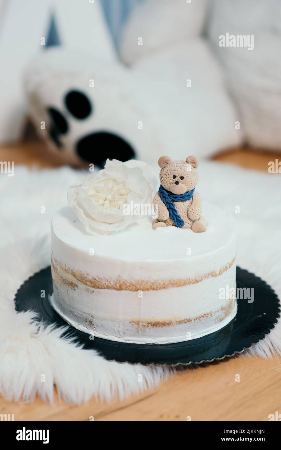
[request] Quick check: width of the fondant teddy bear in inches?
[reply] A grasp on the fondant teddy bear requires a jaw opening of about 1.8 inches.
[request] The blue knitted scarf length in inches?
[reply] The estimated length of the blue knitted scarf is 1.9 inches.
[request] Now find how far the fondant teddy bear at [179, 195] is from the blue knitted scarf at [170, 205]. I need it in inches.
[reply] The real-world distance between the blue knitted scarf at [170, 205] and the fondant teddy bear at [179, 195] is approximately 0.5 inches.
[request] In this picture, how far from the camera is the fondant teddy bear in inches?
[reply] The range from the camera to the fondant teddy bear is 28.9 inches.
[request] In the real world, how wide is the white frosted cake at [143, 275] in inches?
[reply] Measured across, the white frosted cake at [143, 275] comes to 7.0 inches.
